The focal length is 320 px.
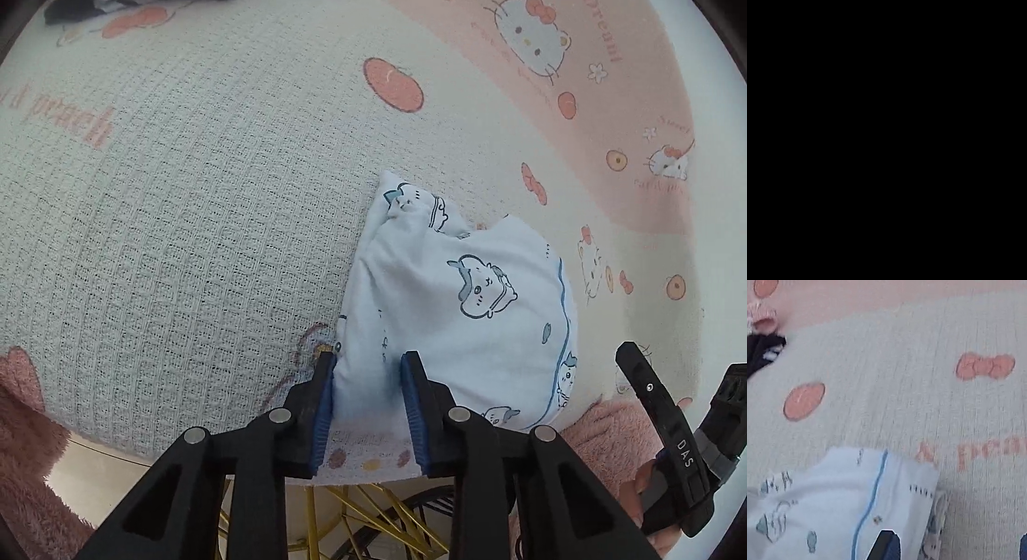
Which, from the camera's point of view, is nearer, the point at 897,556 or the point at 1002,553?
the point at 897,556

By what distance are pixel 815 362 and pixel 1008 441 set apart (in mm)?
258

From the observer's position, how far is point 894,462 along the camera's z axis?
0.194 meters

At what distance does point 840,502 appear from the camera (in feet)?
0.637

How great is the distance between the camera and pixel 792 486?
0.226m

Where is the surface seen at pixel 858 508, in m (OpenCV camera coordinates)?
(-0.018, 0.052, 0.185)

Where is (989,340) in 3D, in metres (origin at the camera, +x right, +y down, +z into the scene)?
(0.098, -0.081, 0.295)

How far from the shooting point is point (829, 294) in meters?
0.507

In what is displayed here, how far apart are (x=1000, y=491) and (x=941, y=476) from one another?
0.044m

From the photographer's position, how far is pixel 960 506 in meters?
0.199

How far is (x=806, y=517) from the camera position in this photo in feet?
0.664

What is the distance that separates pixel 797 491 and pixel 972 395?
15.9 cm

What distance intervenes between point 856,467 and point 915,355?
0.158 meters

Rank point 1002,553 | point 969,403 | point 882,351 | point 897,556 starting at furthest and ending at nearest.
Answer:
point 882,351
point 969,403
point 1002,553
point 897,556

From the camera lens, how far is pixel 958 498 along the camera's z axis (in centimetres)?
20.3

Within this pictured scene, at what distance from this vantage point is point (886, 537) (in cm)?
11.0

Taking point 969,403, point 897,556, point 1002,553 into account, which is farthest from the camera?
point 969,403

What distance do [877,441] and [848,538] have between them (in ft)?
0.334

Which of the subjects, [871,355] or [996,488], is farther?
[871,355]

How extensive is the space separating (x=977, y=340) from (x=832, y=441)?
0.171 m

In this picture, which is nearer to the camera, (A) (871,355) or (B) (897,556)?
(B) (897,556)

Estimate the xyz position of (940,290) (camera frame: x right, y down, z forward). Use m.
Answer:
(0.063, -0.174, 0.392)

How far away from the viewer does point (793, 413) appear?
0.334 metres
